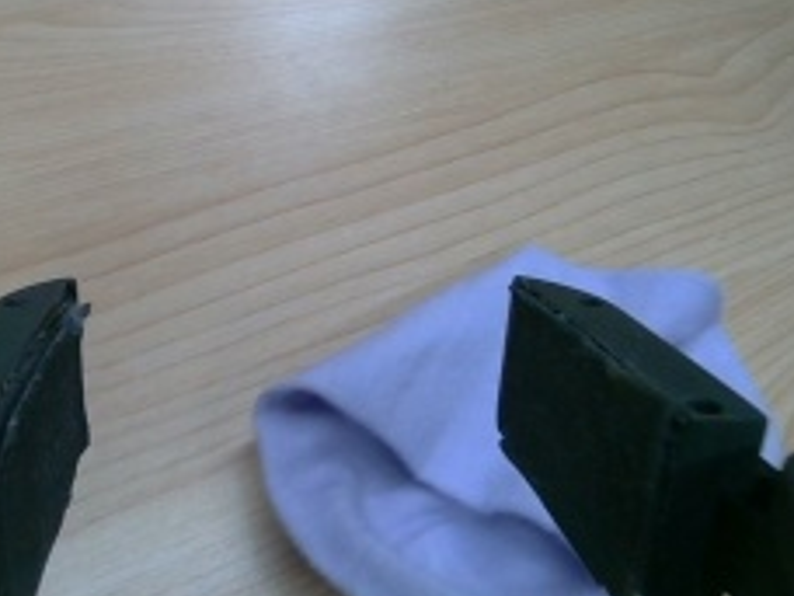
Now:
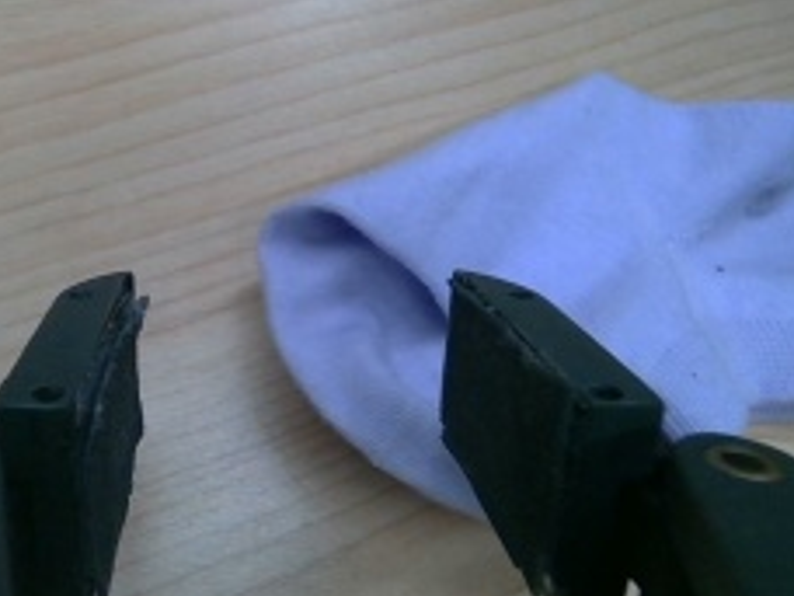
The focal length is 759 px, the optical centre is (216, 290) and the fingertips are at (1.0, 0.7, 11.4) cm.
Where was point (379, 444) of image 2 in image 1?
[356, 585]
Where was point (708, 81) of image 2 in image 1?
[628, 240]
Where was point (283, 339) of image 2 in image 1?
[276, 492]
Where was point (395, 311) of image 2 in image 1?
[369, 465]
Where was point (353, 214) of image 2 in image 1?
[329, 392]
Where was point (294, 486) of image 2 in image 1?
out of view
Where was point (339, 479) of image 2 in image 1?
out of view
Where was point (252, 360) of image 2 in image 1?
[251, 509]
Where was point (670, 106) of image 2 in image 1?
[588, 271]
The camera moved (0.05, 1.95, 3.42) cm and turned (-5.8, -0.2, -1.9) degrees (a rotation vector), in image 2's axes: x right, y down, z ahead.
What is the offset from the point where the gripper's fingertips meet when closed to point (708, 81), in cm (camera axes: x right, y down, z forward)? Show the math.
Same point in image 1: (628, 240)
Lens distortion: small
With the camera's turn undone = (628, 240) rotated by (5.8, 0.2, 1.9) degrees = (639, 176)
Disparity in y = 176 - 81 = 95 px
Pixels from centre = 176 - 290 = -114 px
Depth = (focal length * move down - pixels from centre * move ahead) / disparity = (759 * 1.95 - (-114) * 3.42) / 95 = (1480.05 - (-389.88)) / 95 = 1869.93 / 95 = 19.7 cm
Right of the camera ≈ 12.9 cm
Down from the camera ≈ -5.5 cm
From the fingertips = (right, down, depth) - fingertips = (12.9, -5.5, 19.7) - (1.0, 0.7, 11.4) = (11.9, -6.2, 8.3) cm
Between the fingers? no
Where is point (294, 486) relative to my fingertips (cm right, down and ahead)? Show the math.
Same point in image 1: out of view, so can't triangulate
Depth ≈ 13.3 cm
Right of the camera = (x - centre x) * depth / focal length = (294 - 216) * 13.3 / 759 = 1.4 cm
Down from the camera = (y - centre y) * depth / focal length = (486 - 290) * 13.3 / 759 = 3.4 cm
From the fingertips = (right, down, depth) - fingertips = (1.4, 3.4, 13.3) - (1.0, 0.7, 11.4) = (0.4, 2.7, 1.9) cm
Between the fingers? no
